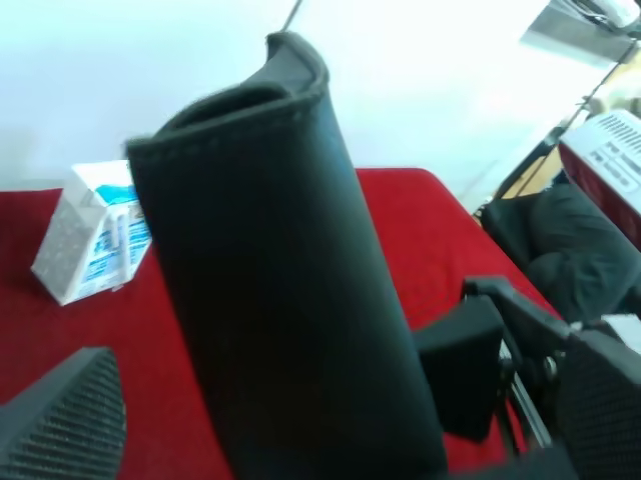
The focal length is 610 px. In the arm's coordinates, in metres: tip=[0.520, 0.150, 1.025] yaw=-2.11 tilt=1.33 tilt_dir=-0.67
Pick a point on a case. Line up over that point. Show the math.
Case: pixel (281, 291)
Going straight down, the gripper lands: below the image
Error right in the image ≈ -0.020 m
Error up in the image ≈ 0.003 m
Image right, in the arm's axes = (cos(yaw), sin(yaw)) = (cos(-2.11), sin(-2.11)) = (-0.513, -0.858)
Image up, in the arm's axes = (-sin(yaw), cos(yaw)) = (0.858, -0.513)
Move = error right × image right + error up × image up = -0.020 × (-0.513, -0.858) + 0.003 × (0.858, -0.513) = (0.013, 0.016) m
New position = tip + move = (0.520, 0.150) + (0.013, 0.016) = (0.533, 0.166) m
Distance to move = √(0.013² + 0.016²) = 0.021 m
Lined up before the move (within 0.02 m)? 0.021 ≥ 0.02, so no
